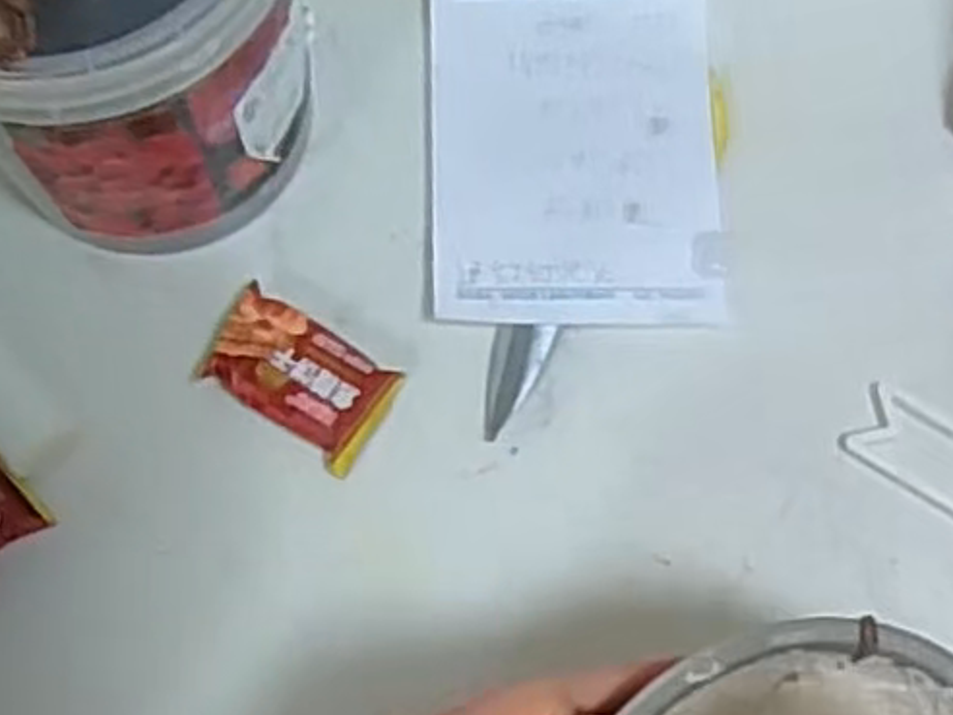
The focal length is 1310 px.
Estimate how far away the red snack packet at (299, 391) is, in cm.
57.5
